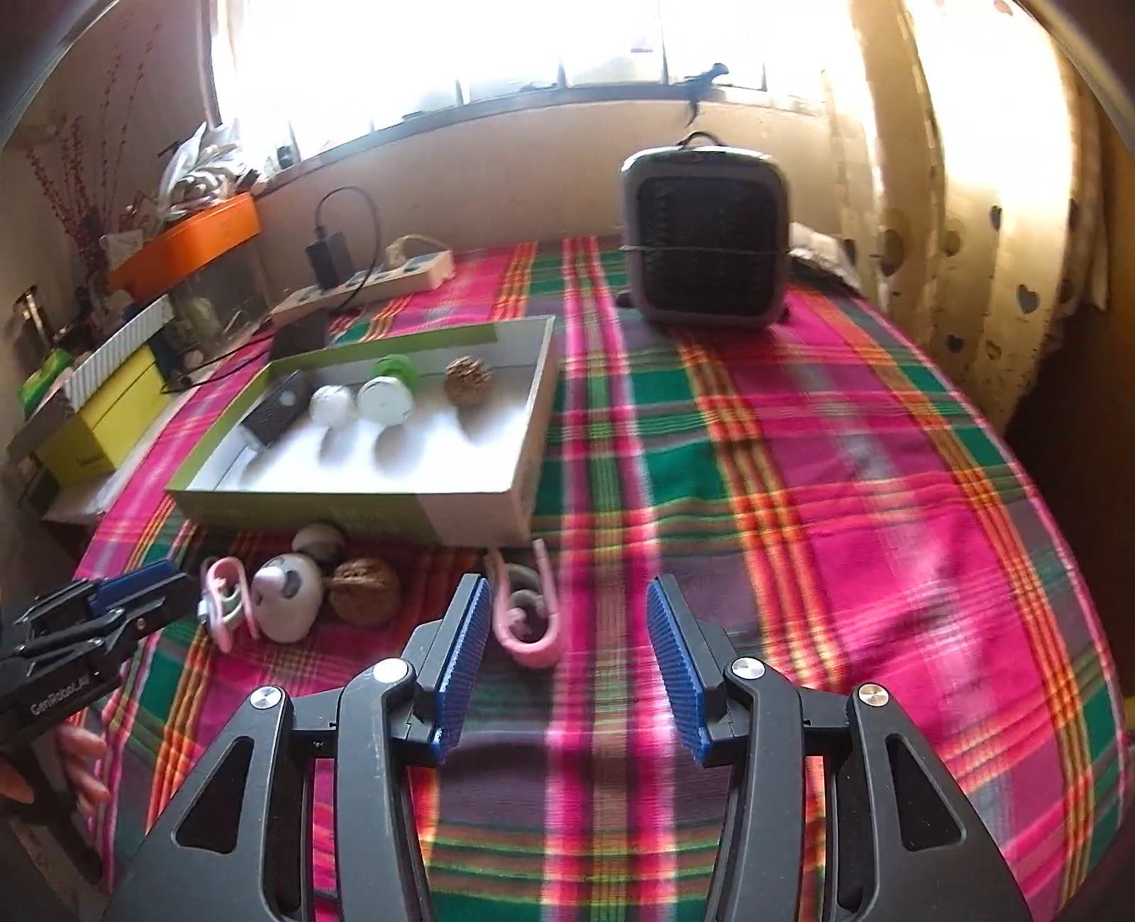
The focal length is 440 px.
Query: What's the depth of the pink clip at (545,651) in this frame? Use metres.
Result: about 0.134 metres
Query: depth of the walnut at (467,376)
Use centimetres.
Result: about 24.2 centimetres
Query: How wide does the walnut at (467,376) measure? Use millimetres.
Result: about 27 millimetres
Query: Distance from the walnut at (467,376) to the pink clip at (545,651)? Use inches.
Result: about 6.5 inches
